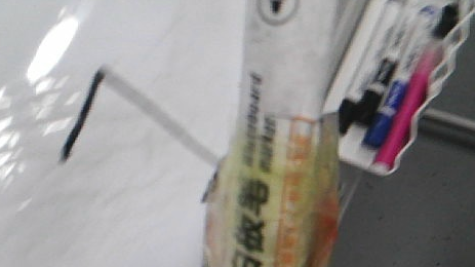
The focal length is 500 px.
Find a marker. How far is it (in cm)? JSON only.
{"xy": [432, 56], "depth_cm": 43.4}
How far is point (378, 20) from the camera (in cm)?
44.7
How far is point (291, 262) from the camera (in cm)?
9.3
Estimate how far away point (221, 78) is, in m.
0.25
